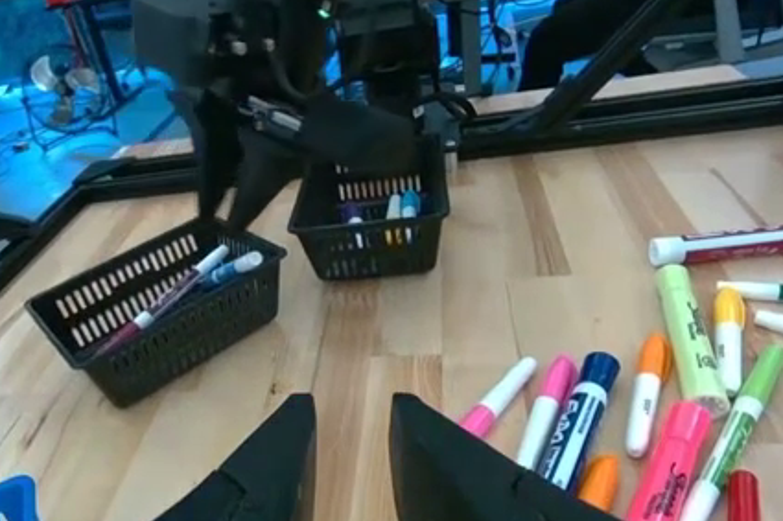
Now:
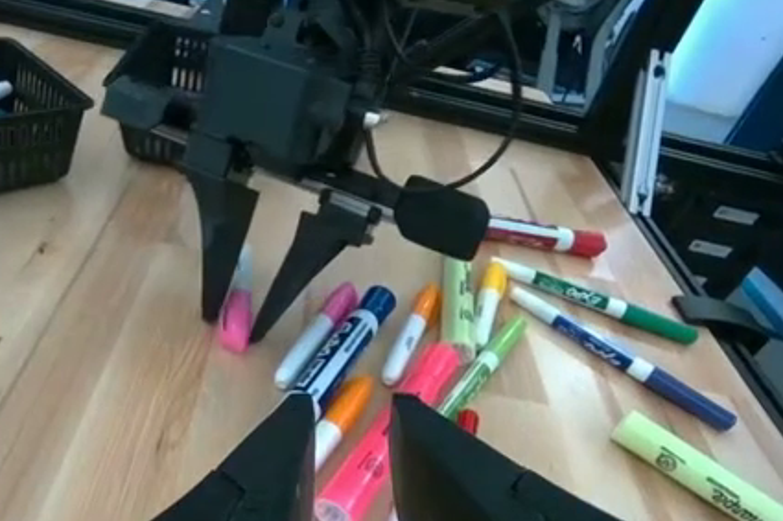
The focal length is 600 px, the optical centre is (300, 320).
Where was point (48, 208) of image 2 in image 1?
[269, 349]
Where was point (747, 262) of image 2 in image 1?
out of view
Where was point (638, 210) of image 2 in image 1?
out of view
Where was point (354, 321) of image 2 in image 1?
[580, 397]
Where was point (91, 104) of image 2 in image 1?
[283, 253]
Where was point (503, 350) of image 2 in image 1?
[765, 389]
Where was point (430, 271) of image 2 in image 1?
[649, 321]
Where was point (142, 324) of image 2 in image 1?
[375, 442]
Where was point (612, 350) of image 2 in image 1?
out of view
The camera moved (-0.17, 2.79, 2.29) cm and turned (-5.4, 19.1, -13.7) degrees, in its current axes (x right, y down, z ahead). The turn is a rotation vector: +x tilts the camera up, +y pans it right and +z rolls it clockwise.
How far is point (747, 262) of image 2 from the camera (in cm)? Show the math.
Same point in image 1: out of view, so can't triangulate
Depth ≈ 64.1 cm
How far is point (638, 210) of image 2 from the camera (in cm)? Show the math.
Same point in image 1: out of view, so can't triangulate
Depth ≈ 51.6 cm
